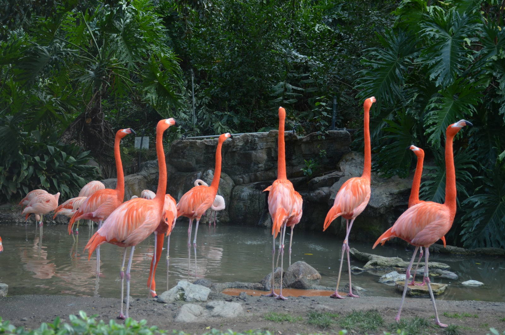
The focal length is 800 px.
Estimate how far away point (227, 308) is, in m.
4.938
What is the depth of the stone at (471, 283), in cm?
615.0
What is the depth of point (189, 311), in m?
5.220
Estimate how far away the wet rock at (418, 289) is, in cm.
583.0
